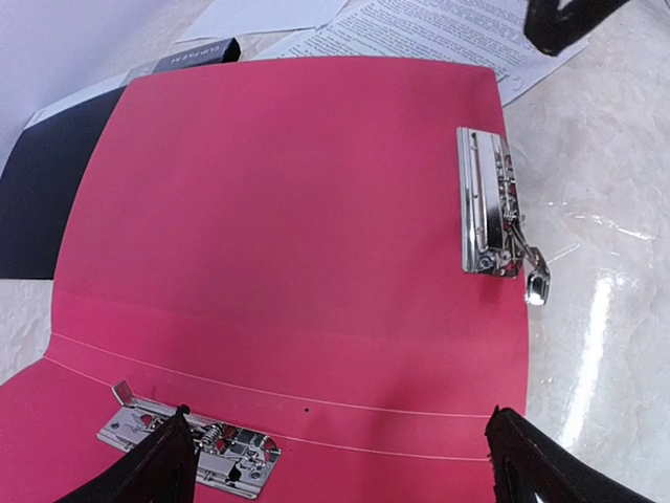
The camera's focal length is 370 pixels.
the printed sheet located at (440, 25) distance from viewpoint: 28.0 cm
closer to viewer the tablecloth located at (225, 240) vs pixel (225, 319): not found
